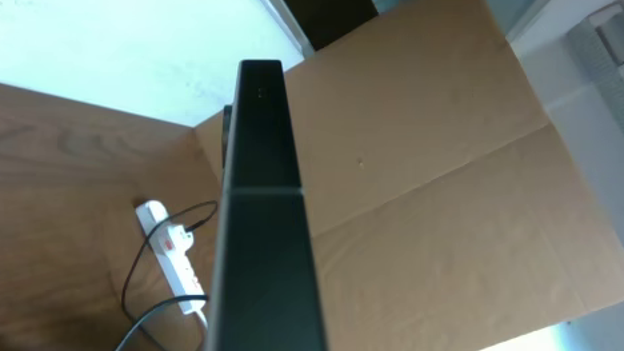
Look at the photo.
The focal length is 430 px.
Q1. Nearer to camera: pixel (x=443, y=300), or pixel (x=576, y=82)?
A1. pixel (x=443, y=300)

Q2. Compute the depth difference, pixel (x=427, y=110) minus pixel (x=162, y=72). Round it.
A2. 23 cm

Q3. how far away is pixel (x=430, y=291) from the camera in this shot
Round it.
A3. 102 cm

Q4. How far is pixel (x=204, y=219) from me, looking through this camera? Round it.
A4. 99 cm

